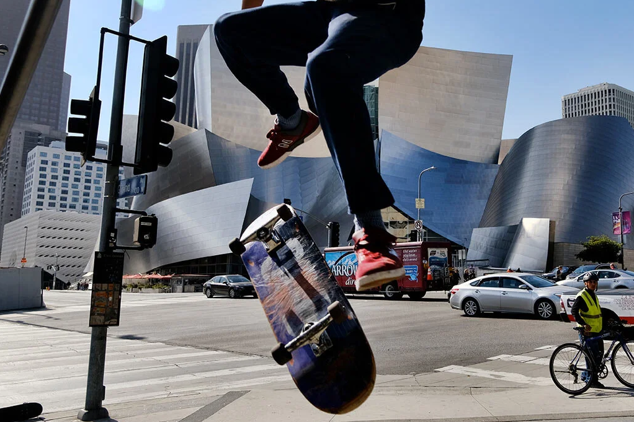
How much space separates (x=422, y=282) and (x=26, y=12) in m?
28.4

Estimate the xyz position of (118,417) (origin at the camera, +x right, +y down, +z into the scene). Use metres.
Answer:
(-2.80, 2.94, 8.58)

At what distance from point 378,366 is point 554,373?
407 centimetres

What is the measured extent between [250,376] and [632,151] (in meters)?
51.5

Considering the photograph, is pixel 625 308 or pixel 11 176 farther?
pixel 11 176

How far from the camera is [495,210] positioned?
53.9 m

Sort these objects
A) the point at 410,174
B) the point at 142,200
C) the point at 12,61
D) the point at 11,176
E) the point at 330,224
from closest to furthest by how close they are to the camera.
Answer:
1. the point at 12,61
2. the point at 330,224
3. the point at 11,176
4. the point at 410,174
5. the point at 142,200

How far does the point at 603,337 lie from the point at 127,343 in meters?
13.4

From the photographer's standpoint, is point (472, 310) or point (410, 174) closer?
point (472, 310)

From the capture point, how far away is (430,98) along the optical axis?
5403 cm

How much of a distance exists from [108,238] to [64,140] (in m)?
2.82

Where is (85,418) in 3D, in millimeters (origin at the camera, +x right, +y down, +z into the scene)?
(-3213, 2905, 8488)

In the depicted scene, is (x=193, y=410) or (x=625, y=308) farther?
(x=625, y=308)

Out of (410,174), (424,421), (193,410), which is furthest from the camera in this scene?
(410,174)

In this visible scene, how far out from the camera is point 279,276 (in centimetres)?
234

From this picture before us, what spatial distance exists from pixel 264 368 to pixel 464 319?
371 inches

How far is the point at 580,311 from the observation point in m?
9.36

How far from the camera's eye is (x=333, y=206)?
51803 millimetres

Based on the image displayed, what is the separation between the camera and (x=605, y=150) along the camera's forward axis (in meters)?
50.0

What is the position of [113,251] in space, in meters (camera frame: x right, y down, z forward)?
(-3.14, 0.63, 9.30)

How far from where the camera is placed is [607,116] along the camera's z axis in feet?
167

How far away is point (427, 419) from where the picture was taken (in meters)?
7.40

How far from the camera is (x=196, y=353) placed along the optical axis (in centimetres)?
1546
